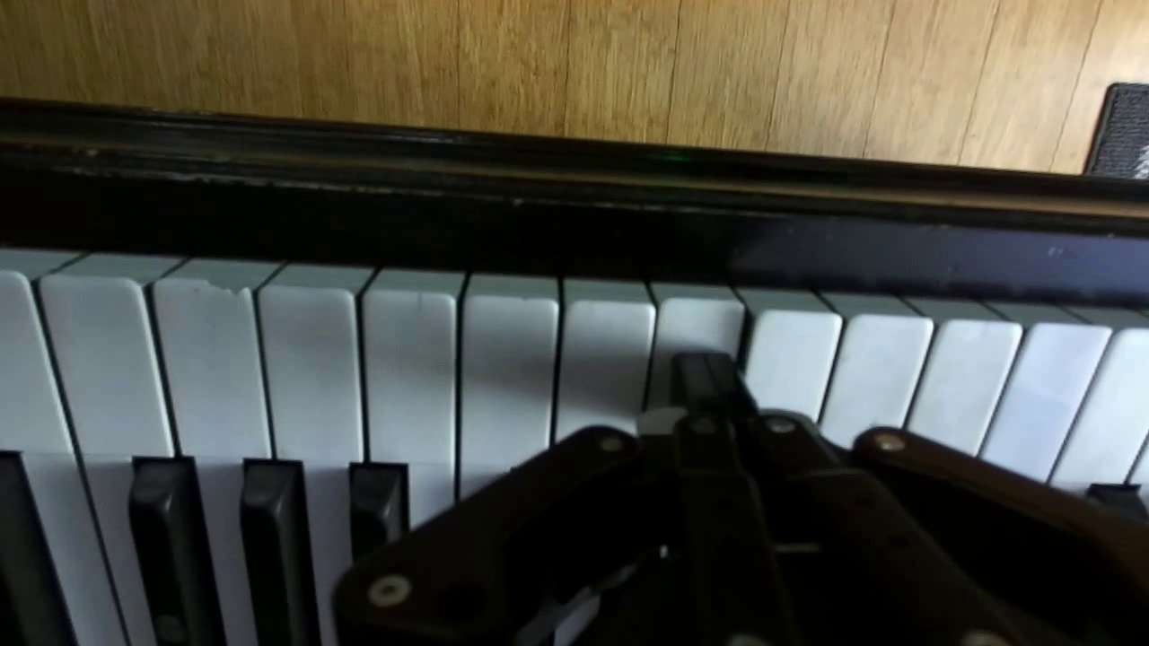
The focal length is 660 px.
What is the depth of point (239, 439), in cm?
16.6
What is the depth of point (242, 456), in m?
0.168
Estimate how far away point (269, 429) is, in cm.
16.5
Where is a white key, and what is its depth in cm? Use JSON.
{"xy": [408, 297], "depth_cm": 15.4}
